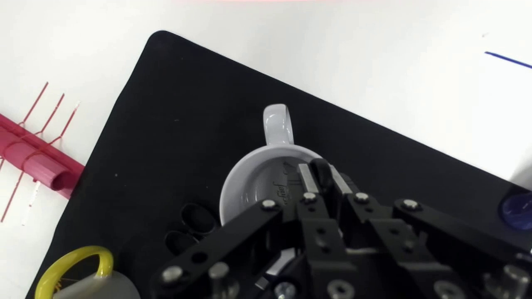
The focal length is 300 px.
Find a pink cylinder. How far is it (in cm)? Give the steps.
Position in the image: (35, 164)
Endpoints: (27, 173), (40, 153)
Size in pixels = √((40 - 27)² + (173 - 153)²) = 24 px
Physical size ≈ 2.6 cm
Depth = focal length × physical size / size in pixels = 300 × 2.6 / 24 = 32.5 cm
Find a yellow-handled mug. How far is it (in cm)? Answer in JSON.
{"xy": [106, 285], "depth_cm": 30.6}
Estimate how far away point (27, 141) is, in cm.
36.4
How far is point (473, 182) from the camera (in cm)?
27.8
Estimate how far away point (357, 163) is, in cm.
30.0
